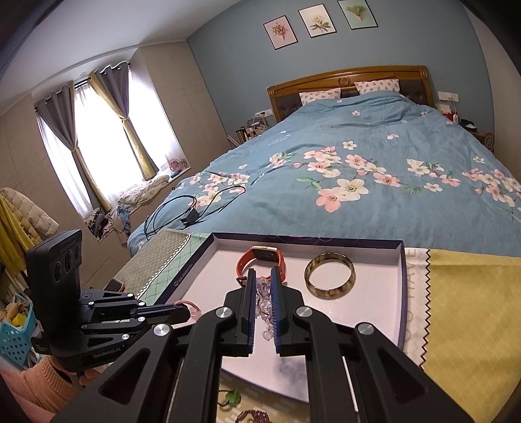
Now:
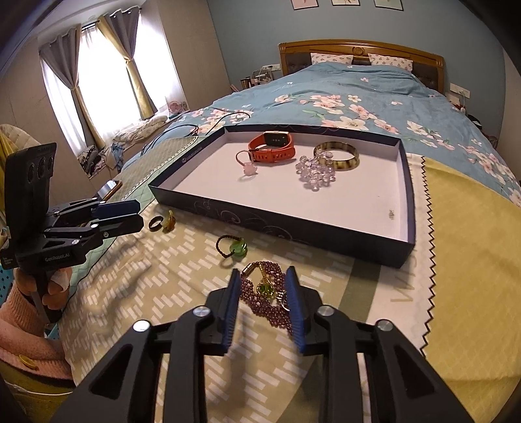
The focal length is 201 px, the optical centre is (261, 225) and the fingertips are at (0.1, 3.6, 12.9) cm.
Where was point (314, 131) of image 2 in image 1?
[306, 242]
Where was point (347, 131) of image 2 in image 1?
[341, 240]
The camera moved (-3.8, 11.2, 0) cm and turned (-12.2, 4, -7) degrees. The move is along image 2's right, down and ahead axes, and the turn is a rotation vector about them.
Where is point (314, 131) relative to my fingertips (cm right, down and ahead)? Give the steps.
Match in image 1: (306, 242)
Lens distortion: too large to triangulate
Depth by eye: about 26.7 cm
Right of the camera: about 7.9 cm
Down from the camera: about -13.9 cm
From the fingertips = (right, down, depth) - fingertips = (7.9, -13.9, 26.7) - (0.1, 3.6, 12.9) = (7.8, -17.5, 13.8) cm
Would closing now pinch that exact spot? no
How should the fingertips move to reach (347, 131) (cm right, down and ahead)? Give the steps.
Match in image 1: (341, 240)
Lens distortion: too large to triangulate
Depth by eye: about 24.3 cm
Right of the camera: about 12.1 cm
Down from the camera: about -13.3 cm
From the fingertips = (right, down, depth) - fingertips = (12.1, -13.3, 24.3) - (0.1, 3.6, 12.9) = (12.0, -16.9, 11.4) cm
Would closing now pinch that exact spot? no
